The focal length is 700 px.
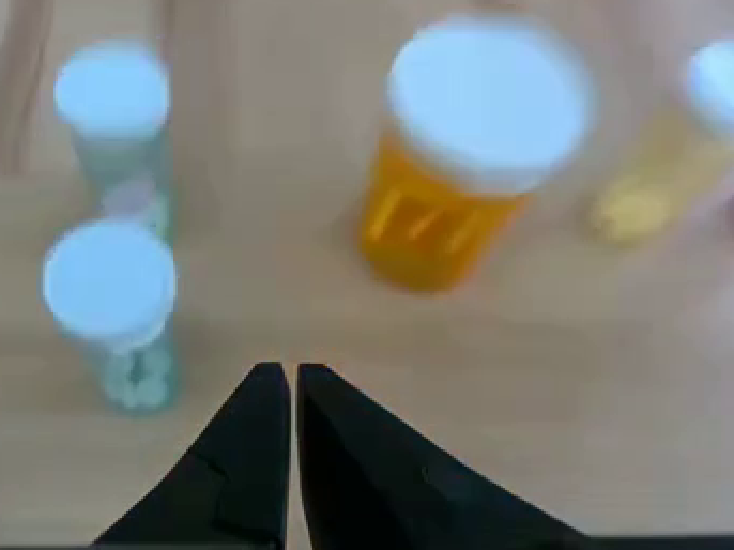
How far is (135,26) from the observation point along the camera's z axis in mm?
304

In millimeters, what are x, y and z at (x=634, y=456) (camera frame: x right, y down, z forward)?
(70, 49, 203)

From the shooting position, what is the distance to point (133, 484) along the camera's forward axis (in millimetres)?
173

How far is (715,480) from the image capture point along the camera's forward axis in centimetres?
20.5

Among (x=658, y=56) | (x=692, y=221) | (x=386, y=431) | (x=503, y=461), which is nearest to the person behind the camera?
(x=386, y=431)

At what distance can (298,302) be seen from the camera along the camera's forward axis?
0.206 meters

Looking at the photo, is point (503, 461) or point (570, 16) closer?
point (503, 461)

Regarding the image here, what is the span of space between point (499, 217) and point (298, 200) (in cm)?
6.7

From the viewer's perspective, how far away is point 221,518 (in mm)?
60

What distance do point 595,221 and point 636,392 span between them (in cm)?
5.6

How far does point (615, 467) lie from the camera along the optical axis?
201mm

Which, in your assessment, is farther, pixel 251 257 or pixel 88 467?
pixel 251 257

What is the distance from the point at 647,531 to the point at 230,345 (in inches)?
4.69

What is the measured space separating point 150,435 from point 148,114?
84 millimetres

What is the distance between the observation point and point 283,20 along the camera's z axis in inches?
12.61

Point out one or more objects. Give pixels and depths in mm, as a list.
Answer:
- pale green bottle [114,307]: 125 mm

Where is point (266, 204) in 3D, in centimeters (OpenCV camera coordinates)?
(-3.2, -2.2, 21.9)

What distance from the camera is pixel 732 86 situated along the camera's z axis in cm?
18.3
